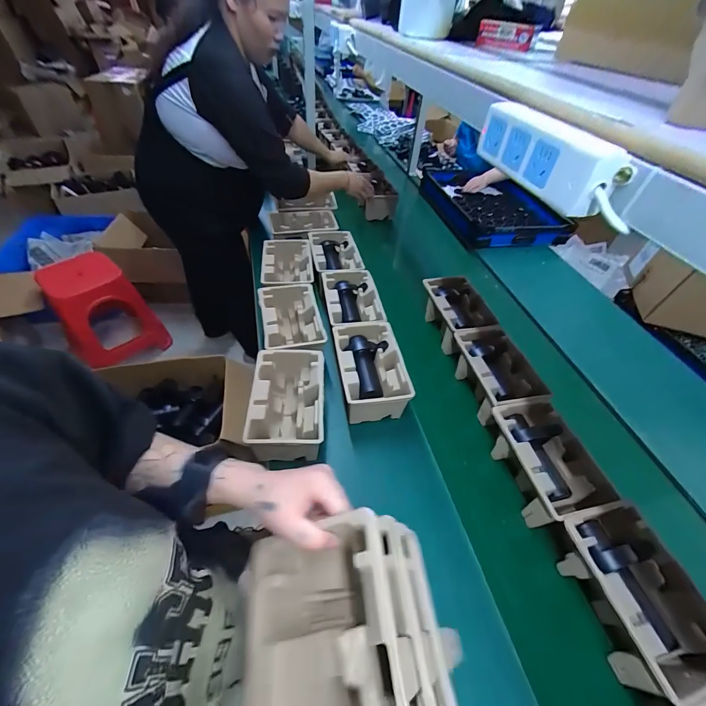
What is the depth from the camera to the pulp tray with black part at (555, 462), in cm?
65.4
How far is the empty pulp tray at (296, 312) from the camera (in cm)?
84.5
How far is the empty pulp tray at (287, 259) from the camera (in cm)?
99.3
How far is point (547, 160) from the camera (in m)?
0.302
